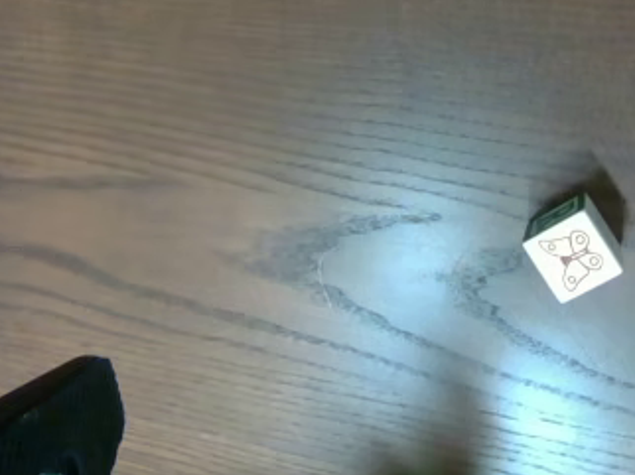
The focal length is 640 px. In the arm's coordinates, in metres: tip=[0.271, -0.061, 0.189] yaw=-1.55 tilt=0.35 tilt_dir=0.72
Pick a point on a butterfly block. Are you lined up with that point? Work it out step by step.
Butterfly block: at (570, 243)
Spot straight below the gripper: (509, 158)
Error right in the picture ≈ 0.027 m
Error up in the picture ≈ -0.028 m
Picture right, in the arm's axes = (cos(yaw), sin(yaw)) = (cos(-1.55), sin(-1.55)) = (0.021, -1.000)
Picture up, in the arm's axes = (-sin(yaw), cos(yaw)) = (1.000, 0.021)
Move = error right × picture right + error up × picture up = 0.027 × (0.021, -1.000) + (-0.028) × (1.000, 0.021) = (-0.027, -0.028) m
Goal = tip + move = (0.271, -0.061) + (-0.027, -0.028) = (0.244, -0.089) m
Distance to move = √((-0.027)² + (-0.028)²) = 0.039 m
Lined up (within 0.02 m)? 0.039 ≥ 0.02, so no
